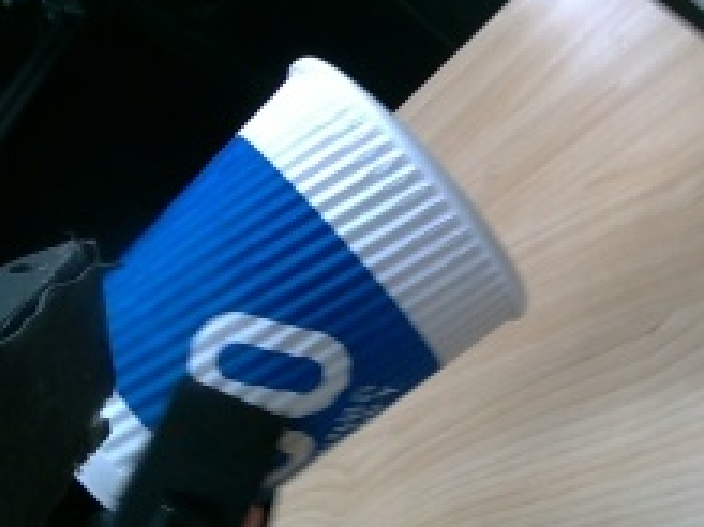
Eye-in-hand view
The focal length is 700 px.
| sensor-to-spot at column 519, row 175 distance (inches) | 16.3 |
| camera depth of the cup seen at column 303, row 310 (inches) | 5.3 |
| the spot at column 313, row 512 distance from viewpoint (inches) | 17.3 |
